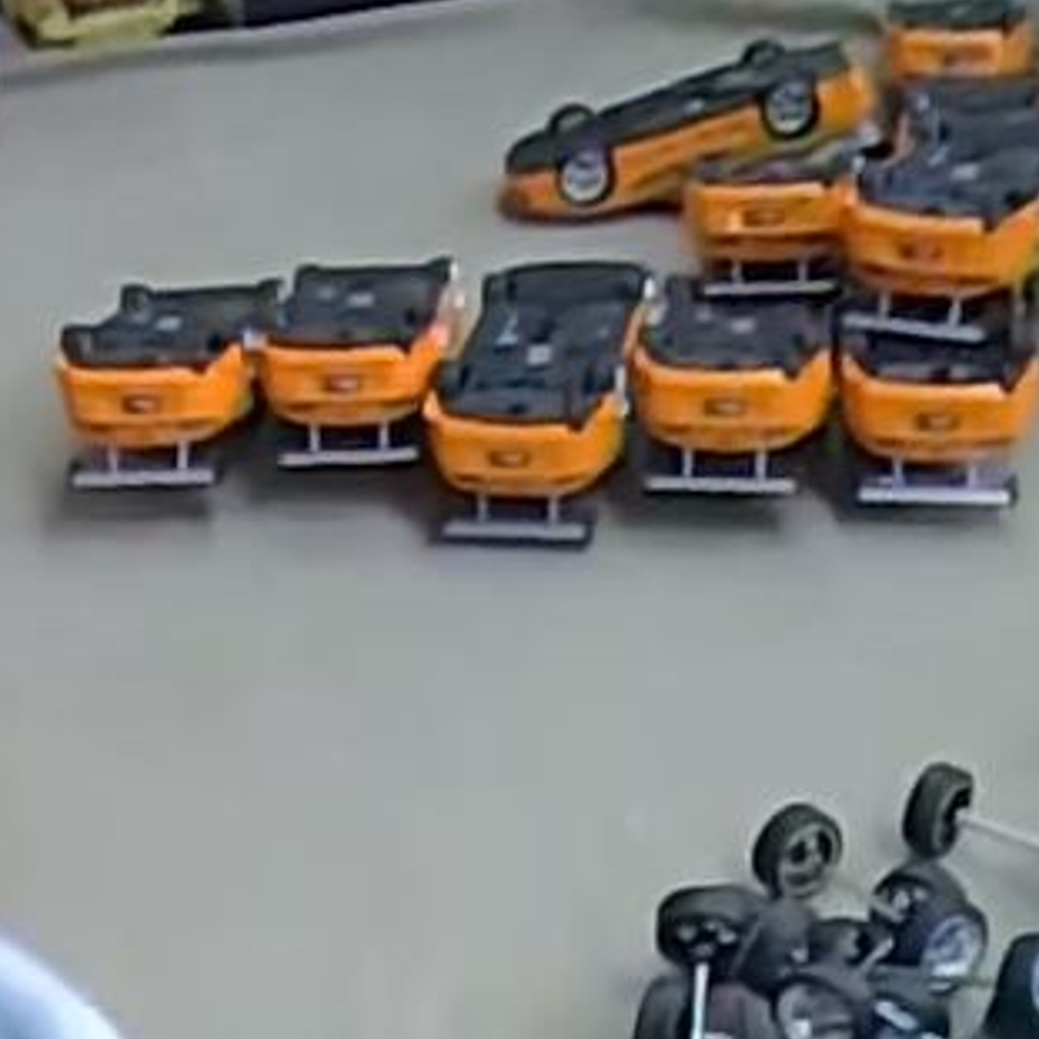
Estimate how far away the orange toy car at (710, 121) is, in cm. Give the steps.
Edges: (499, 198), (871, 74)
Physical size ≈ 13.8 cm
Size in pixels = sqrt((871 - 499)^2 + (198 - 74)^2) = 392 px
Focal length ≈ 2180 px
Distance = focal length * physical size / size in pixels = 2180 * 13.8 / 392 = 76.7 cm
